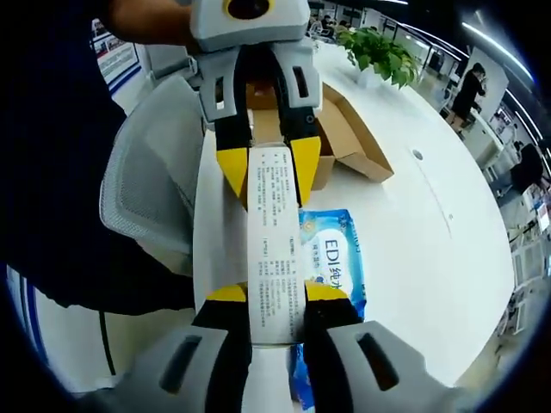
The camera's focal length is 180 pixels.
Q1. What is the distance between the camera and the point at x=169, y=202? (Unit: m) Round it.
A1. approx. 0.28 m

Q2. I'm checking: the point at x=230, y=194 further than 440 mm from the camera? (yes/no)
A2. no

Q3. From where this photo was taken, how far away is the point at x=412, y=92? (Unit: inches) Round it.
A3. approx. 29 in

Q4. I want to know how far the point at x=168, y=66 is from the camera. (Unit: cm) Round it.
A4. approx. 136 cm

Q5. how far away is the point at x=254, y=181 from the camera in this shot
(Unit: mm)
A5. approx. 106 mm

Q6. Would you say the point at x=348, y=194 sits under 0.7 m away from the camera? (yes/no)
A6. yes

